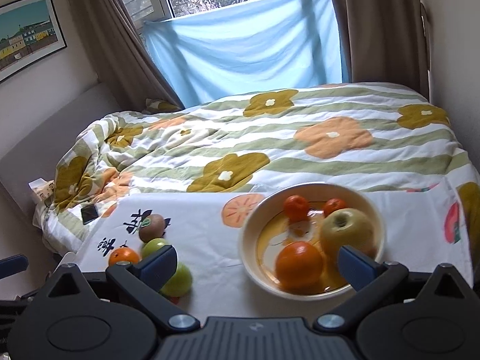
Measure how far the flowered quilt at (364, 135) and the orange at (300, 263) are from each other. Answer: 70.5 cm
Tell me the width of the orange at (300, 263) in the real world. Answer: 5.8 cm
Which has more distance from the camera: the orange at (300, 263) or the flowered quilt? Answer: the flowered quilt
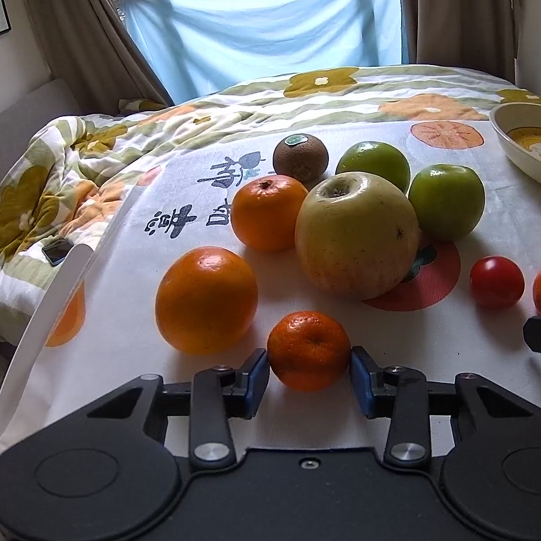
Measure how far the tomato at (497, 284) and the phone at (56, 250) are from each other. Answer: 87.9 cm
Which has more distance from the camera: the kiwi or the phone? Answer: the phone
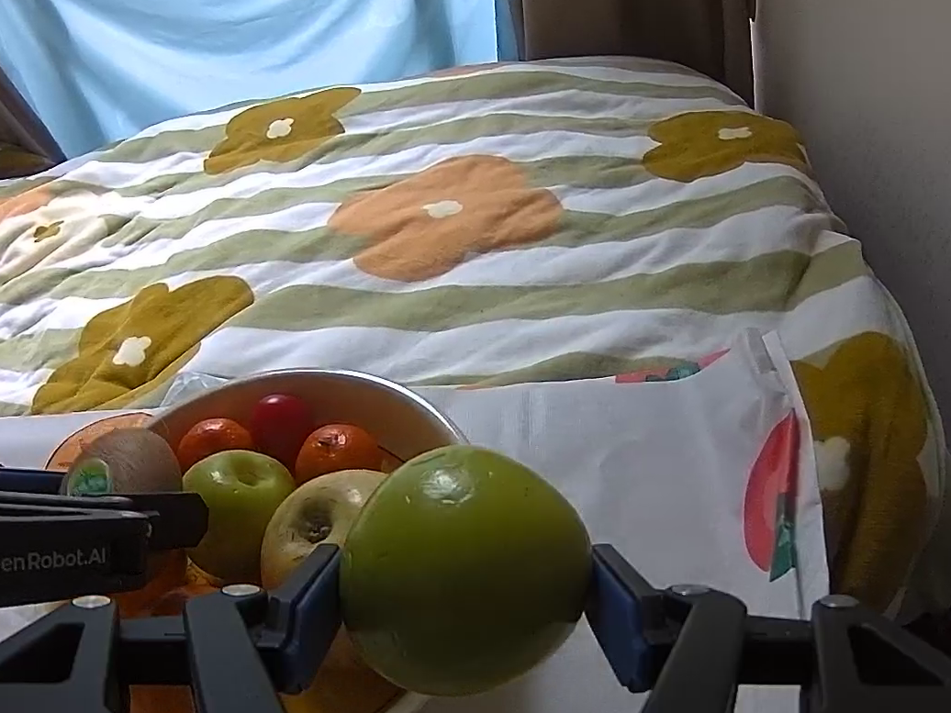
Measure how far the green apple at (244, 484) and the green fruit at (463, 575) are from each other. Answer: 16.3 cm
Which has more distance from the camera: the green fruit at (463, 575) or the green apple at (244, 484)? Answer: the green apple
